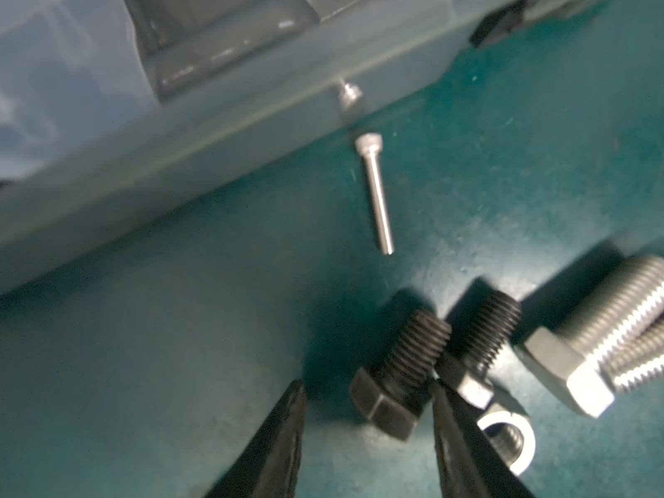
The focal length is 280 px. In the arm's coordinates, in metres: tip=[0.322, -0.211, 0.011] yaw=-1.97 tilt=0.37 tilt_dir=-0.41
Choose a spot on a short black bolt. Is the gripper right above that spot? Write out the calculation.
Short black bolt: at (392, 379)
Going straight down, the gripper lands at: (365, 403)
Offset right in the picture: about 0.008 m
Offset up in the picture: about 0.013 m
Picture right, in the arm's axes = (cos(yaw), sin(yaw)) = (cos(-1.97), sin(-1.97)) = (-0.389, -0.921)
Picture up, in the arm's axes = (-sin(yaw), cos(yaw)) = (0.921, -0.389)
Move = offset right * picture right + offset up * picture up = 0.008 * (-0.389, -0.921) + 0.013 * (0.921, -0.389) = (0.009, -0.012) m
Goal = tip + move = (0.322, -0.211) + (0.009, -0.012) = (0.331, -0.223) m
Length of the move = sqrt(0.009^2 + (-0.012)^2) = 0.015 m
Lined up (within 0.02 m)? 0.015 < 0.02, so yes
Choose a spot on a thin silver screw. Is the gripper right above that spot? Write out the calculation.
Thin silver screw: at (374, 194)
Going straight down, the gripper lands at: (365, 403)
Offset right in the picture: about 0.003 m
Offset up in the picture: about 0.065 m
Picture right, in the arm's axes = (cos(yaw), sin(yaw)) = (cos(-1.97), sin(-1.97)) = (-0.389, -0.921)
Picture up, in the arm's axes = (-sin(yaw), cos(yaw)) = (0.921, -0.389)
Move = offset right * picture right + offset up * picture up = 0.003 * (-0.389, -0.921) + 0.065 * (0.921, -0.389) = (0.059, -0.028) m
Goal = tip + move = (0.322, -0.211) + (0.059, -0.028) = (0.381, -0.239) m
Length of the move = sqrt(0.059^2 + (-0.028)^2) = 0.065 m
Lined up (within 0.02 m)? 0.065 >= 0.02, so no
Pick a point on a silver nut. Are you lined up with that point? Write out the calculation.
Silver nut: at (508, 440)
Going straight down, the gripper lands at: (365, 403)
Offset right in the picture: about 0.049 m
Offset up in the picture: about -0.013 m
Picture right, in the arm's axes = (cos(yaw), sin(yaw)) = (cos(-1.97), sin(-1.97)) = (-0.389, -0.921)
Picture up, in the arm's axes = (-sin(yaw), cos(yaw)) = (0.921, -0.389)
Move = offset right * picture right + offset up * picture up = 0.049 * (-0.389, -0.921) + (-0.013) * (0.921, -0.389) = (-0.031, -0.040) m
Goal = tip + move = (0.322, -0.211) + (-0.031, -0.040) = (0.291, -0.251) m
Length of the move = sqrt((-0.031)^2 + (-0.040)^2) = 0.051 m
Lined up (within 0.02 m)? 0.051 >= 0.02, so no
